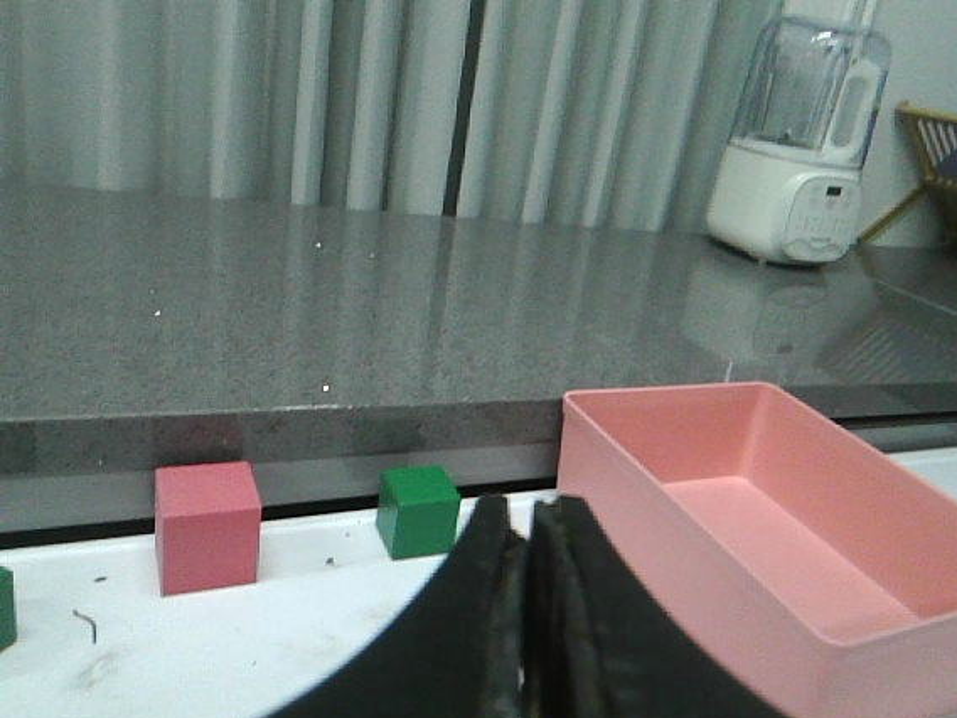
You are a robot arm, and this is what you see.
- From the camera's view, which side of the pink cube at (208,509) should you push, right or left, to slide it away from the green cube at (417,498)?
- Right
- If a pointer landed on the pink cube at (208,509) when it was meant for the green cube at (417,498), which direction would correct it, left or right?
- Right
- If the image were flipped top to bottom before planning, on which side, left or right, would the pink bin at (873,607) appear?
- Right
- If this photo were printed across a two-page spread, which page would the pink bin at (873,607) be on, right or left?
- Right
